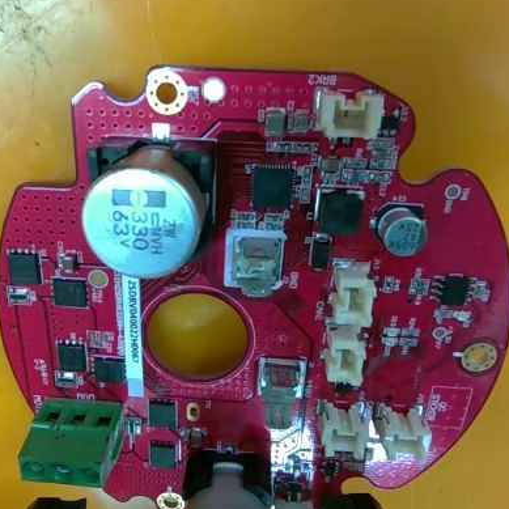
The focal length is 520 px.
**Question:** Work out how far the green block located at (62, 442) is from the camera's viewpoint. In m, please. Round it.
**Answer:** 0.09 meters

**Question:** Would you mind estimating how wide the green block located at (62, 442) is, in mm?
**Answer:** 18 millimeters

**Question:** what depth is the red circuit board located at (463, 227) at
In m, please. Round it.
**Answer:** 0.08 meters

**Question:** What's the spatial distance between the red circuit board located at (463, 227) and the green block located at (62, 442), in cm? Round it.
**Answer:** 8 centimeters

